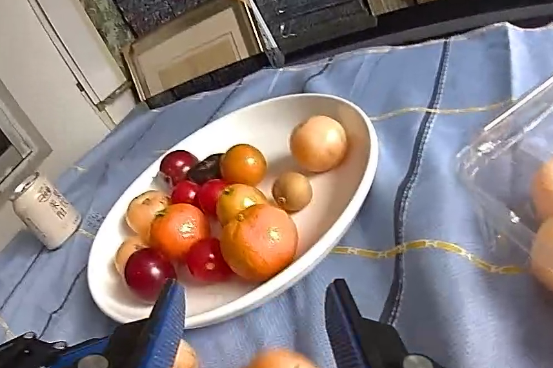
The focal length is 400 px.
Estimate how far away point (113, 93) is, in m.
1.668
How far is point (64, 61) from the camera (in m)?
1.483
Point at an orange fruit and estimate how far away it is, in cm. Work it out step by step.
Location: (259, 237)
Endpoints: (228, 264), (291, 219)
Size in pixels = sqrt((291 - 228)**2 + (264 - 219)**2) = 77 px
Actual size ~ 4.6 cm
Depth = focal length * actual size / size in pixels = 400 * 4.6 / 77 = 23.9 cm
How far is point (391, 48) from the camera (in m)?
0.451
